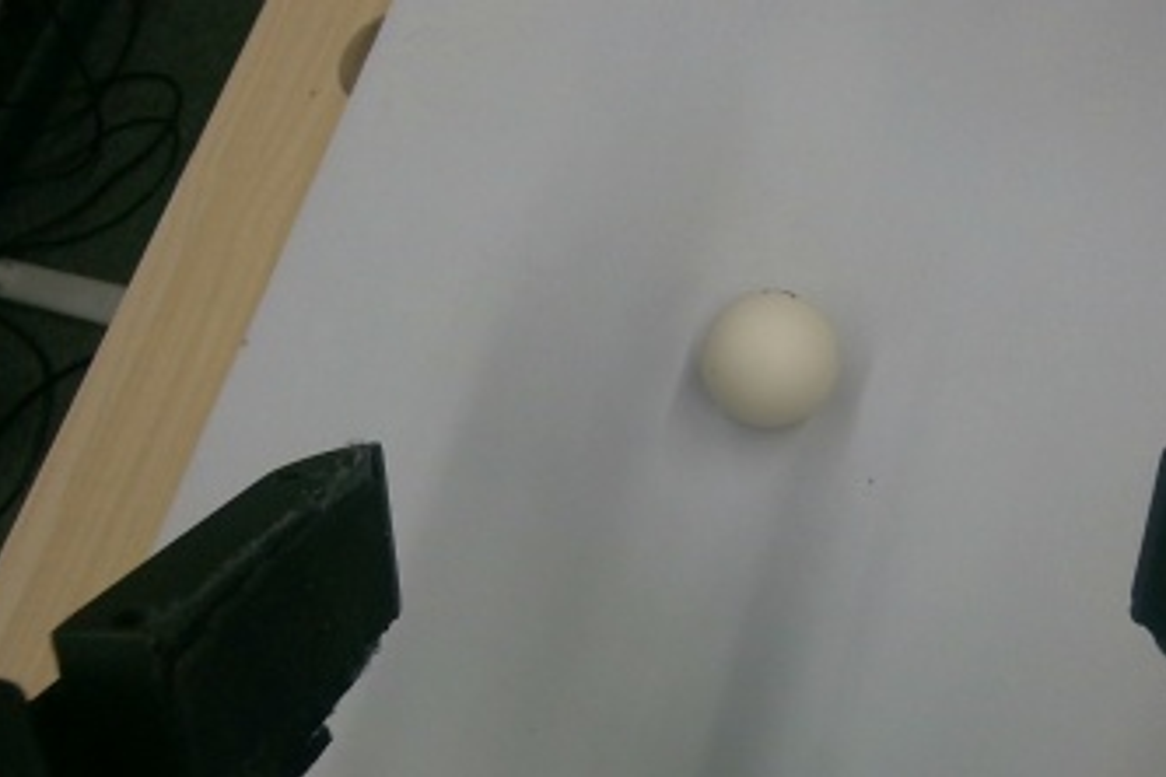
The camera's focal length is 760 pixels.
<question>With the gripper opened to 2cm, will the white ball fit between the fingers? (Y/N)</question>
<answer>N</answer>
